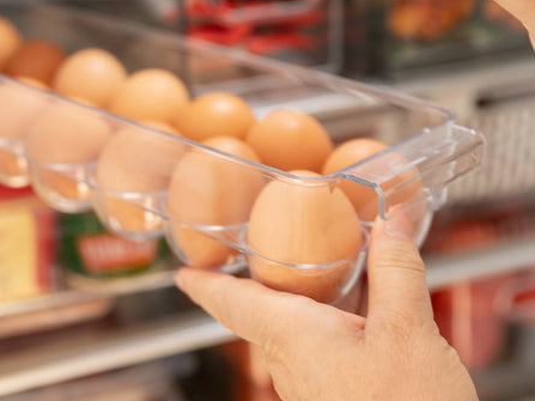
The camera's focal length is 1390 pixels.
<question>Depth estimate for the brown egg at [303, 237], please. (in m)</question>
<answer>0.615 m</answer>
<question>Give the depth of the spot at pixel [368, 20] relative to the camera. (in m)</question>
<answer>1.022 m</answer>
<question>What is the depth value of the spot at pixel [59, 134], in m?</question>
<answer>0.726 m</answer>
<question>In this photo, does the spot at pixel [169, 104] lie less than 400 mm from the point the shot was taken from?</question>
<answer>No</answer>
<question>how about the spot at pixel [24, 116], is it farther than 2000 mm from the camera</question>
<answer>No</answer>
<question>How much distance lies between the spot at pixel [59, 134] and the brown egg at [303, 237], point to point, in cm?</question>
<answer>16.9 cm</answer>
